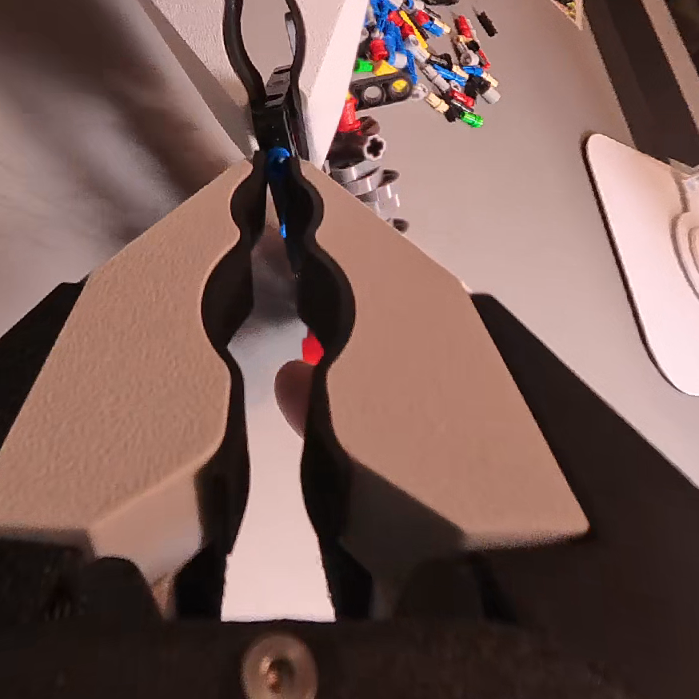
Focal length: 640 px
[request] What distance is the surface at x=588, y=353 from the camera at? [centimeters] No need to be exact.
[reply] 34 centimeters
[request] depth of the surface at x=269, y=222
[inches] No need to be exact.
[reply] 9 inches
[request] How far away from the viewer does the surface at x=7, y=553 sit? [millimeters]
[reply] 64 millimeters
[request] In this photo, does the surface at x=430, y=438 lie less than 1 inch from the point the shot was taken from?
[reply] No
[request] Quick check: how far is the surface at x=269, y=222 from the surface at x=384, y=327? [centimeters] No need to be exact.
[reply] 14 centimeters
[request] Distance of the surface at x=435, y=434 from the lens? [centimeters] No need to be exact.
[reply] 8 centimeters
